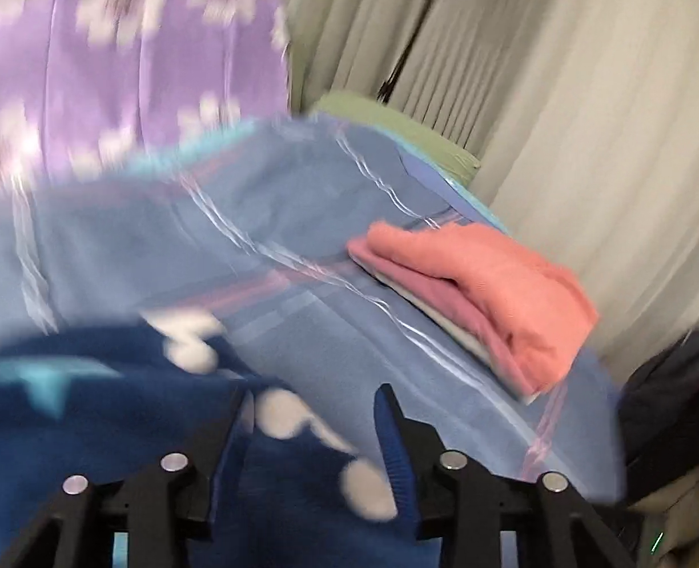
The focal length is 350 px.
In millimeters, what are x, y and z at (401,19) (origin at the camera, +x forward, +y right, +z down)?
(922, 197, -890)

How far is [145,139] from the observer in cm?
67.7

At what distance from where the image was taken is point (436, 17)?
84.5 cm

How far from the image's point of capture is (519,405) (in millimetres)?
322

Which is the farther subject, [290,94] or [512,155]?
[290,94]

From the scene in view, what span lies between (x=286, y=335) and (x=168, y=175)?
455 mm

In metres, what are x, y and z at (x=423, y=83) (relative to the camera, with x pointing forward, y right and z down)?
(0.970, 0.247, -0.637)

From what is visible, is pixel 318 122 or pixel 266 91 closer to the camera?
pixel 318 122

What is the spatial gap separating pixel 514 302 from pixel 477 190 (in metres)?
0.79

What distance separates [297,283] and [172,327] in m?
0.15

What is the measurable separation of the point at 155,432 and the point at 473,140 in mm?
1064

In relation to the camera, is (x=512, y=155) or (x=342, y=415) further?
(x=512, y=155)

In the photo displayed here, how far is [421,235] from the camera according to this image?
0.37 metres

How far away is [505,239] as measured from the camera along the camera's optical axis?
433 millimetres

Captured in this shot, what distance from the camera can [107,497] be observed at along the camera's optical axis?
0.183 feet

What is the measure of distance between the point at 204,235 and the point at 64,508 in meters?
0.49

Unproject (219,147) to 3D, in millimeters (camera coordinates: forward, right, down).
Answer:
(634, -255, -280)

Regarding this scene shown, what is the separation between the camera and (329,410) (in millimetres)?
263

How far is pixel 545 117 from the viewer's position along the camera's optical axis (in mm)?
790

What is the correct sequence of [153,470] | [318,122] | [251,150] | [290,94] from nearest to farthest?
[153,470] < [251,150] < [318,122] < [290,94]

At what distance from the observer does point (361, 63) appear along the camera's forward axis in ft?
3.51

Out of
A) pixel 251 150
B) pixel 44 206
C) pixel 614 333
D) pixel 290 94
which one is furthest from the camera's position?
pixel 290 94

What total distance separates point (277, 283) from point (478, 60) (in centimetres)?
94.6
